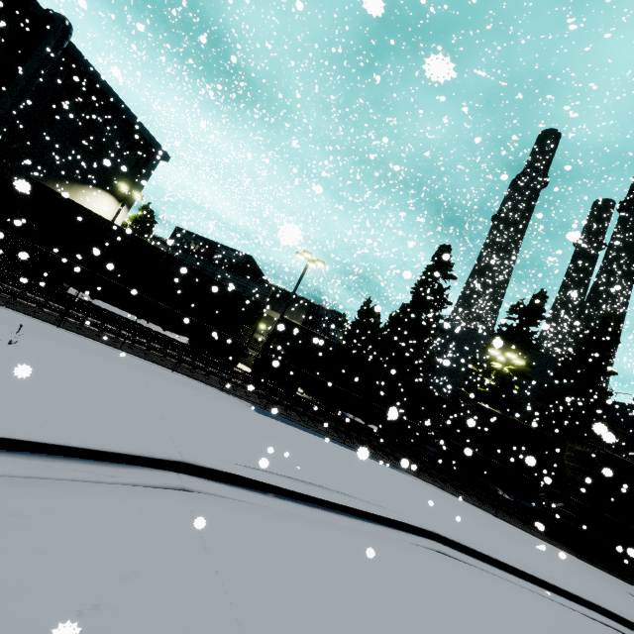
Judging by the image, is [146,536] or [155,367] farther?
[155,367]

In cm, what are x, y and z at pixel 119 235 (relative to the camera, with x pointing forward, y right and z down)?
(1527, -952, -394)

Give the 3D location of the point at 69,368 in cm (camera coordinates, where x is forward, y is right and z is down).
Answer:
(689, -537, 111)

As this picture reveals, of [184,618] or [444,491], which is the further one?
[444,491]

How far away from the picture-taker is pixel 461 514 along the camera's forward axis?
11133 millimetres

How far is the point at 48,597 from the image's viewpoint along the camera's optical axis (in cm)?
253

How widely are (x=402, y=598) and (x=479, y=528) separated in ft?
24.3

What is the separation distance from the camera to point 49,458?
4016 millimetres

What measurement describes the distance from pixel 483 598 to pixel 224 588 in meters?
5.70

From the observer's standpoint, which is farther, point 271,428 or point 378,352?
point 378,352

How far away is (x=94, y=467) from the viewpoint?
14.0ft

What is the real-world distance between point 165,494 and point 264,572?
1744 mm

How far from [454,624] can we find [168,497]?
4.75m

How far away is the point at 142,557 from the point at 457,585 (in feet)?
19.9

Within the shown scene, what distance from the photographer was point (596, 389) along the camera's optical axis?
2411cm

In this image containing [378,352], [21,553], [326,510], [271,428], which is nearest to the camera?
[21,553]

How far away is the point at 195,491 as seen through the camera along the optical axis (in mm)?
4984

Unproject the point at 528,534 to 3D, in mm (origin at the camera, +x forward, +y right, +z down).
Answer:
(13508, 9012, 9266)

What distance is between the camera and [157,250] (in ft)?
52.7

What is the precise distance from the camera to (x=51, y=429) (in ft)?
13.9

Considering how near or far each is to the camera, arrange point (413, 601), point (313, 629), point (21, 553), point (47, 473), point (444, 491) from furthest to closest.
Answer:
point (444, 491) → point (413, 601) → point (47, 473) → point (313, 629) → point (21, 553)

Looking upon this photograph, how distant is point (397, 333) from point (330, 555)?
98.5 ft

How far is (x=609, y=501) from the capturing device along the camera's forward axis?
15.0 meters
